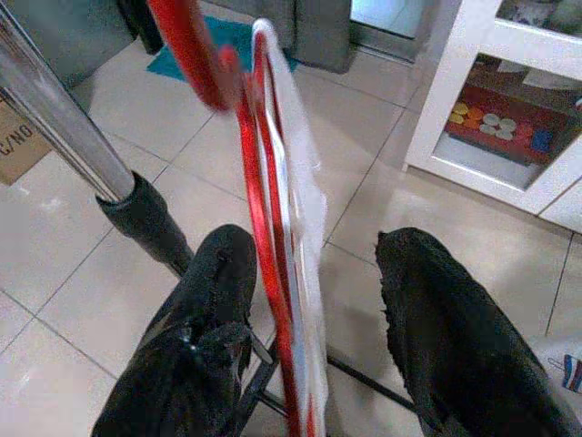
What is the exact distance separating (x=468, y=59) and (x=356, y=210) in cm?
45.3

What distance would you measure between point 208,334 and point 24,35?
0.11 metres

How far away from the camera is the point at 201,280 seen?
0.07 metres

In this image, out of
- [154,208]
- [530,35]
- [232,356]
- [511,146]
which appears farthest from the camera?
[511,146]

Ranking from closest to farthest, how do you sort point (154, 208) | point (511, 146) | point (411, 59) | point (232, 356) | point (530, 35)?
point (232, 356), point (154, 208), point (530, 35), point (511, 146), point (411, 59)

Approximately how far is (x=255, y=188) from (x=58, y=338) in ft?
3.52

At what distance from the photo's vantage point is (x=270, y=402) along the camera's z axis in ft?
2.63

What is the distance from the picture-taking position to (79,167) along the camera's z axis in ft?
0.51

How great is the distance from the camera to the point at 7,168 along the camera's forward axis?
113.4cm

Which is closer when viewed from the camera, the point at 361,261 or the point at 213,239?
the point at 213,239

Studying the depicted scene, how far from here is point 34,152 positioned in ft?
3.84

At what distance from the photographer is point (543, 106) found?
0.77 m

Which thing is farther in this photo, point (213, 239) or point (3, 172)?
point (3, 172)

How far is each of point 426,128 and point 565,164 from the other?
30.6 cm

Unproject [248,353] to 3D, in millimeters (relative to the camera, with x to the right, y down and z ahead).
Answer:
(-8, 29, 75)

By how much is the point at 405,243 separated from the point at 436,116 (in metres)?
0.87

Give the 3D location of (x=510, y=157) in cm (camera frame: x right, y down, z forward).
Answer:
(58.0, -14.6, 93.5)

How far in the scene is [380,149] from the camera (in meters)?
1.10

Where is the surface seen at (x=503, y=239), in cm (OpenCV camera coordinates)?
(55.7, 6.9, 92.9)

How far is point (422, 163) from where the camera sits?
0.99 metres

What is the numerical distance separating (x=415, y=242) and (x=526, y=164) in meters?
1.02

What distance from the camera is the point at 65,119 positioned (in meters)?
0.13

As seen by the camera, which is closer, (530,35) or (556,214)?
(530,35)
